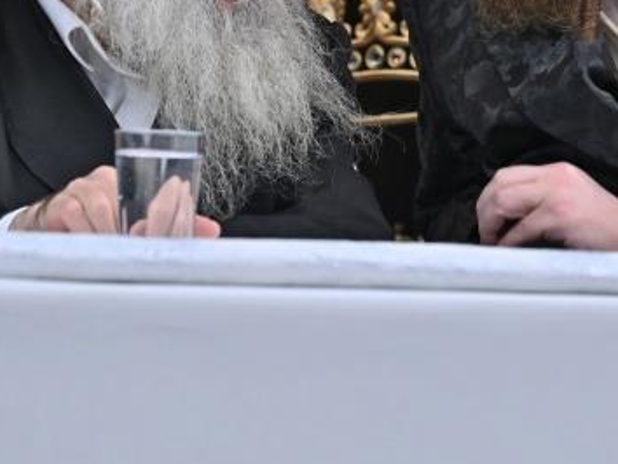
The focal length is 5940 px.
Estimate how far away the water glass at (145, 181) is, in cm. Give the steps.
Edge pixels: (128, 129), (128, 234)
Real size ~ 8.0 cm
Size in the image = 234 - 129 = 105 px
Depth = focal length * real size / size in the image = 5940 * 8.0 / 105 = 452.6 cm
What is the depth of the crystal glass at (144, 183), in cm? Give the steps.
Edge pixels: (127, 129), (127, 234)
Real size ~ 8.0 cm
Size in the image = 234 - 129 = 105 px
Depth = focal length * real size / size in the image = 5940 * 8.0 / 105 = 452.6 cm
